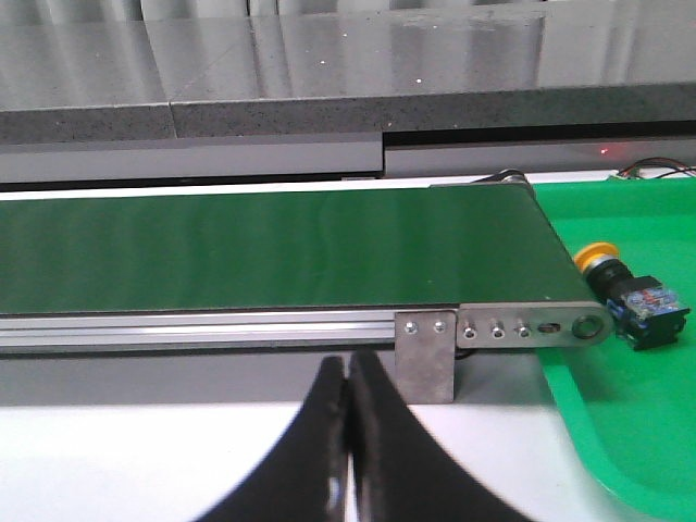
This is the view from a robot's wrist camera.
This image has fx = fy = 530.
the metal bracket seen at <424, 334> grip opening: 3.3 centimetres.
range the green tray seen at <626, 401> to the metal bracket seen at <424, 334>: 12.6 centimetres.
